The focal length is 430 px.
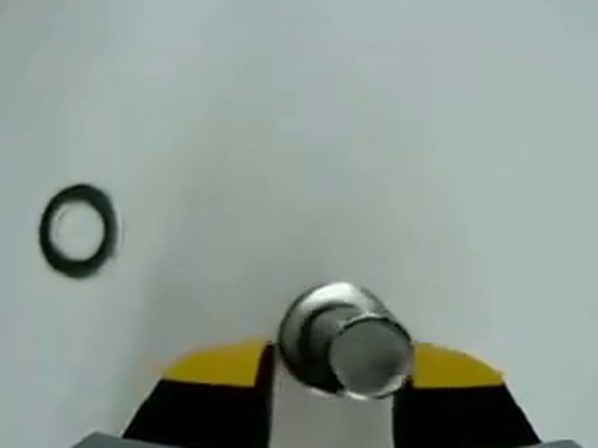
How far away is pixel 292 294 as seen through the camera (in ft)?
0.47

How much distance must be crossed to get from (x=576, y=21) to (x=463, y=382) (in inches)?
8.04

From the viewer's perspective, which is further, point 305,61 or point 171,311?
point 305,61

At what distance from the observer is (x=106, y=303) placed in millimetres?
140

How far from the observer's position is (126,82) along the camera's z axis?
0.517ft

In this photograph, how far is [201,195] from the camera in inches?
5.90

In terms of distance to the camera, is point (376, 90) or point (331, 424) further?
point (376, 90)

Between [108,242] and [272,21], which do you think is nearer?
[108,242]

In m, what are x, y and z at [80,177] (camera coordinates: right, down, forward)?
(-0.084, -0.015, 0.149)

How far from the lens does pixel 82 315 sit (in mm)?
139

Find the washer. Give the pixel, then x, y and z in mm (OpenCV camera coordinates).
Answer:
(78,228), at (-82, 4, 145)

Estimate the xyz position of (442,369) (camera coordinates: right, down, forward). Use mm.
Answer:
(31, 33, 88)

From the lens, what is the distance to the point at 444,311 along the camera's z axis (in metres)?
0.14

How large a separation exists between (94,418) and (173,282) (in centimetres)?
6.1

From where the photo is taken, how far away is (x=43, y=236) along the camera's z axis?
0.14 meters

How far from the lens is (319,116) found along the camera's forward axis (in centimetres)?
15.8

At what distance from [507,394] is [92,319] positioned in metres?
0.13

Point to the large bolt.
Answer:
[345, 343]

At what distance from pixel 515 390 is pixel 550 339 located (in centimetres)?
2.4
